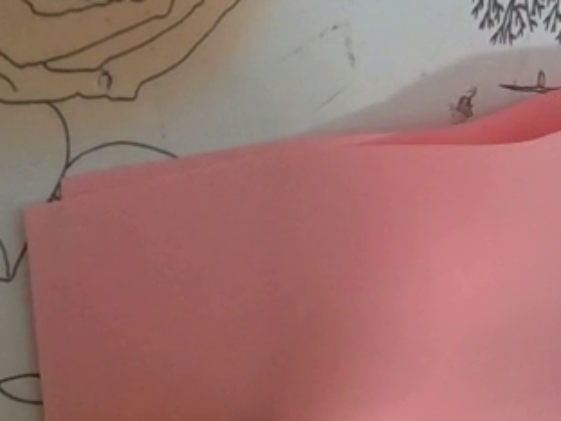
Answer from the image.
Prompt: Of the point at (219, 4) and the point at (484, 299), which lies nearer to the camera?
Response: The point at (219, 4)

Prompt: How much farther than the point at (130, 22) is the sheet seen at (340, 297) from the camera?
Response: 27 mm

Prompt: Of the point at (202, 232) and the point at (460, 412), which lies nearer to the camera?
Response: The point at (202, 232)

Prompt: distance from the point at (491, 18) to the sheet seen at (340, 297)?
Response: 39 mm

